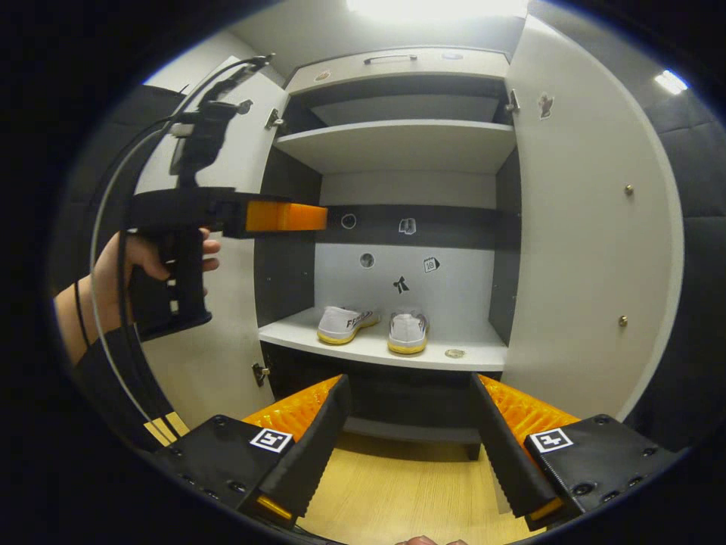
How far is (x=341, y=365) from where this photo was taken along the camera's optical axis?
25.56 inches

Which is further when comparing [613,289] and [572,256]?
[572,256]

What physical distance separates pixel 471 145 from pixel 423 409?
2.097ft

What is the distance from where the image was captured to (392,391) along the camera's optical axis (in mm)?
518

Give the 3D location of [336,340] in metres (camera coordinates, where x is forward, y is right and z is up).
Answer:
(0.396, -0.049, -0.129)

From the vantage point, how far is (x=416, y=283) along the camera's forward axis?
607 millimetres

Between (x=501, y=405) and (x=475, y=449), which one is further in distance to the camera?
(x=475, y=449)

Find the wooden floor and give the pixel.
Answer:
(402, 491)

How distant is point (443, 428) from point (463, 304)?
35.2 cm

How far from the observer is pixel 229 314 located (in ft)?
1.221

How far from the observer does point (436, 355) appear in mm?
359

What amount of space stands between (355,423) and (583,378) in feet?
1.374

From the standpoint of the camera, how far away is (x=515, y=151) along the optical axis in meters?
0.342

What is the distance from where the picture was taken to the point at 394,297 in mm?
626

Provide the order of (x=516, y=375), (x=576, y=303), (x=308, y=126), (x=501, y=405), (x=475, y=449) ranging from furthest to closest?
(x=308, y=126) > (x=475, y=449) > (x=516, y=375) > (x=576, y=303) > (x=501, y=405)

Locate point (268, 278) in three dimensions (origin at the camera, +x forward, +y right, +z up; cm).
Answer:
(48.9, -20.5, -1.4)

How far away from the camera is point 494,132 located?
1.020ft

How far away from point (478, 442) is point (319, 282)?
59.3 centimetres

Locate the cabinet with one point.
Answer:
(398, 63)
